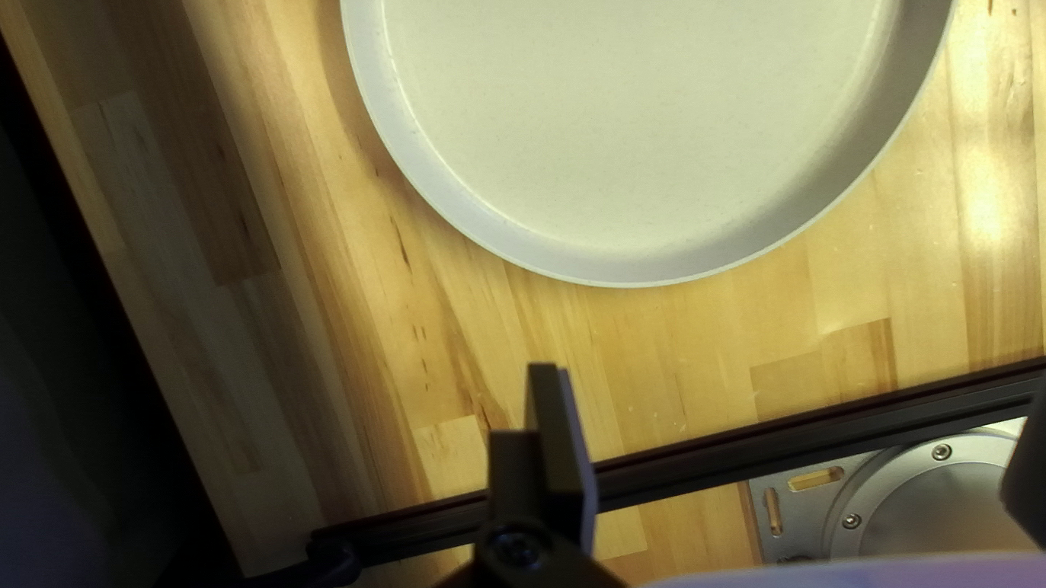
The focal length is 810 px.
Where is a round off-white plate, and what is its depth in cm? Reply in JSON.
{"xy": [633, 116], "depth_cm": 36.1}
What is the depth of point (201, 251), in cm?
39.3
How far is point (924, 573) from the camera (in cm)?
7.8
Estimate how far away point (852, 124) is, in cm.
35.5
